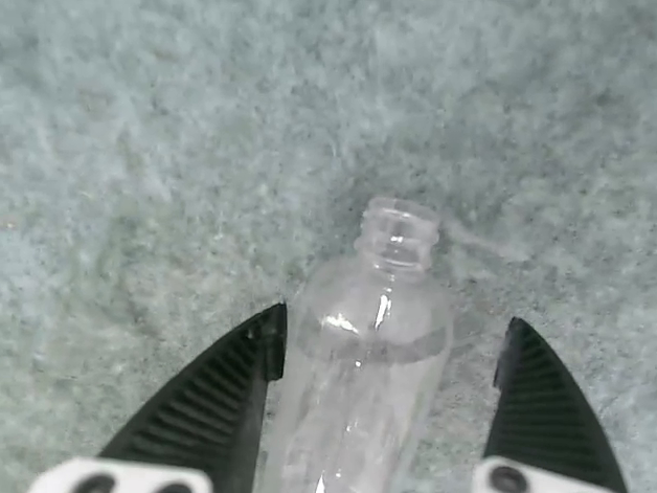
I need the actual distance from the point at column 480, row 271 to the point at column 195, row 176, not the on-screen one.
3.6in.
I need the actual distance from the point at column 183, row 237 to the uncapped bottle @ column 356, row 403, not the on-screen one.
2.9in.
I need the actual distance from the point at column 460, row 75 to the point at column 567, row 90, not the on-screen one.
1.2in.
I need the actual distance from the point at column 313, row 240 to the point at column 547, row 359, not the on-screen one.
2.8in.
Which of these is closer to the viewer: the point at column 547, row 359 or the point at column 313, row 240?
The point at column 547, row 359.
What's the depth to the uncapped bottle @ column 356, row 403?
5.8in.
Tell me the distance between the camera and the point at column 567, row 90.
5.1in.
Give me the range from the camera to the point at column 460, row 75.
5.0in.
